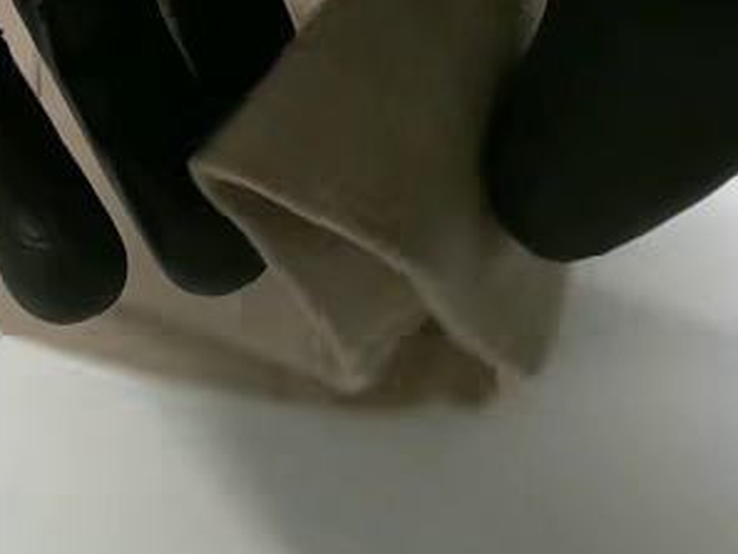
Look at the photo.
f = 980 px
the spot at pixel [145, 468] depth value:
20.5cm
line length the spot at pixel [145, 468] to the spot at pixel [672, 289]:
11.3cm
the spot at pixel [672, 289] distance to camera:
18.4cm
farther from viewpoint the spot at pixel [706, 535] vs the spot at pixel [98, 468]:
the spot at pixel [98, 468]
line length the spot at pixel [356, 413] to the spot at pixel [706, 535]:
6.8cm
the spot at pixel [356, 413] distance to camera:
19.3cm
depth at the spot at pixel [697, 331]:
17.9cm
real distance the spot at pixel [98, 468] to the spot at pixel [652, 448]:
11.7cm
